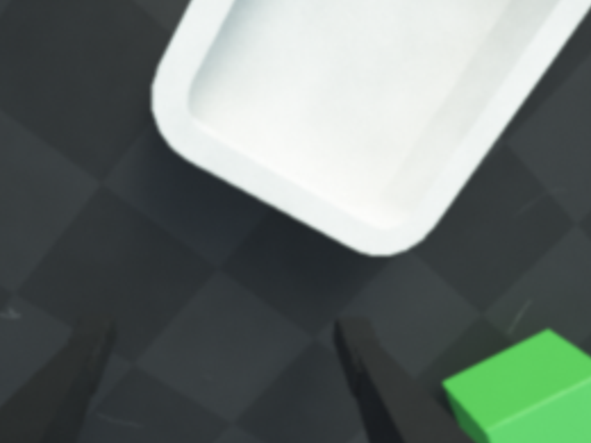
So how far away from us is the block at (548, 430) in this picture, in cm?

17 cm

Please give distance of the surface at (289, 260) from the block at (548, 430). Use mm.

108 mm

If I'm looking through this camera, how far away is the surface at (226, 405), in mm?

158 mm

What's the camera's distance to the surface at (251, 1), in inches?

5 in

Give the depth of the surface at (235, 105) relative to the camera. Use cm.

12 cm

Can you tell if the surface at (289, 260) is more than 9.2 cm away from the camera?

Yes

